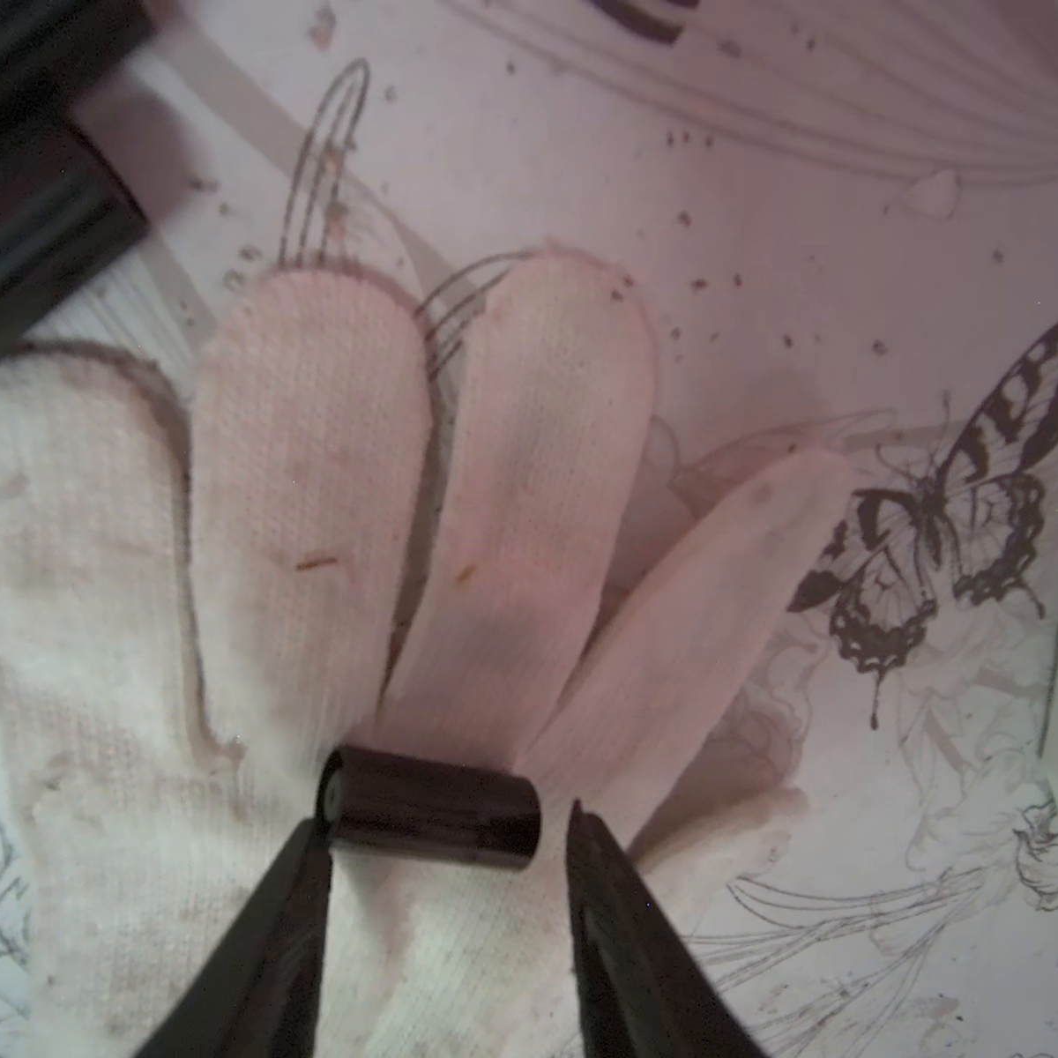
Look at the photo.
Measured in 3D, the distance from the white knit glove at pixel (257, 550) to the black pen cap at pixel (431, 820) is 4.5cm.
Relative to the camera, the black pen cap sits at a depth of 8.8cm.
